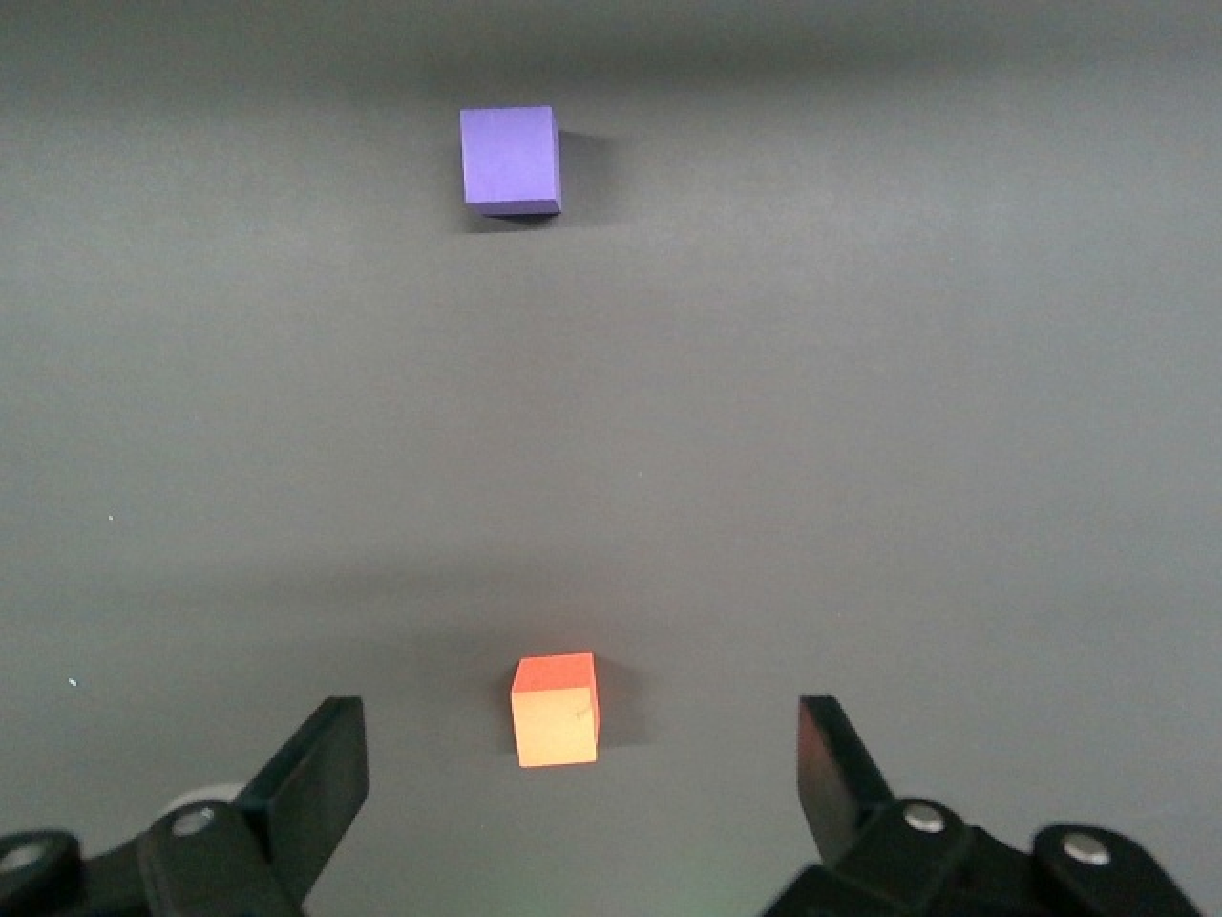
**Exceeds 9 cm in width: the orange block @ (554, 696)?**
Nope.

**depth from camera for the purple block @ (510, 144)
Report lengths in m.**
0.492

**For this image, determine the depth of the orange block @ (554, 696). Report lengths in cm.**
55.7

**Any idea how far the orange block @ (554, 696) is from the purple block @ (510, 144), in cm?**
39.5

